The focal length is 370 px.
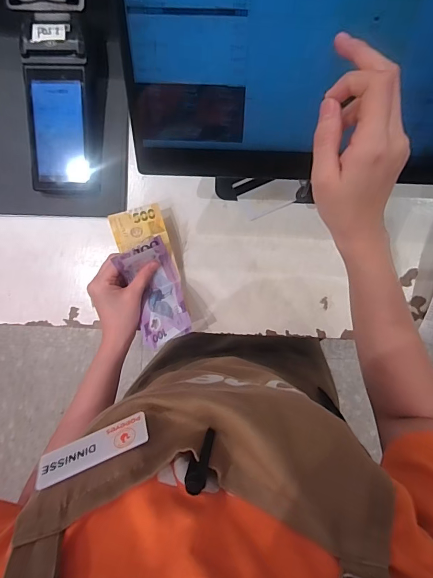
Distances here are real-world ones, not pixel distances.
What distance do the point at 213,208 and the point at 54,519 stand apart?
393 mm

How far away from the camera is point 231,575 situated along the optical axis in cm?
18.6

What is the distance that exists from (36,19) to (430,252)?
58.5 cm

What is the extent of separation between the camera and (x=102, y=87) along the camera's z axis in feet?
1.599

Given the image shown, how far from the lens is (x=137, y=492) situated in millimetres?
222

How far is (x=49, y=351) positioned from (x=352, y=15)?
1.311 m

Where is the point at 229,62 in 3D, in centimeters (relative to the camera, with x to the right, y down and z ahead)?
(1.1, -18.8, 30.4)

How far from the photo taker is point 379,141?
0.809ft

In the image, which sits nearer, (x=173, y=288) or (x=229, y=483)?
(x=229, y=483)

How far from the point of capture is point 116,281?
1.528 ft

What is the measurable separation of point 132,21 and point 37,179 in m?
0.267

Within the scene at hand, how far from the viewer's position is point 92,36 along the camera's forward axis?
45.8 centimetres

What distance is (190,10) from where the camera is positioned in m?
0.283

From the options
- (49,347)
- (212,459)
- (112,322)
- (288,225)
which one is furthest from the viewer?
(49,347)

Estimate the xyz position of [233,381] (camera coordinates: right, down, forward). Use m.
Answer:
(0.015, 0.084, 0.334)

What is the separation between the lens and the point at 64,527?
20.3 cm

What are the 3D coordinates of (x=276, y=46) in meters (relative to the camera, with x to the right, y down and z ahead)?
(0.048, -0.195, 0.296)

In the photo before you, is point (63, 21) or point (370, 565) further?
point (63, 21)

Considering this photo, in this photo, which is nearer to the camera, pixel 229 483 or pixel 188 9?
pixel 229 483

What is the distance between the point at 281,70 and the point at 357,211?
0.450 ft

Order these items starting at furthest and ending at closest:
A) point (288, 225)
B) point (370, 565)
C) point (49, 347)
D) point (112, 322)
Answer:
point (49, 347) > point (288, 225) > point (112, 322) > point (370, 565)

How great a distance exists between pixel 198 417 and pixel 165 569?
0.295ft

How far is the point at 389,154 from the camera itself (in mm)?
255
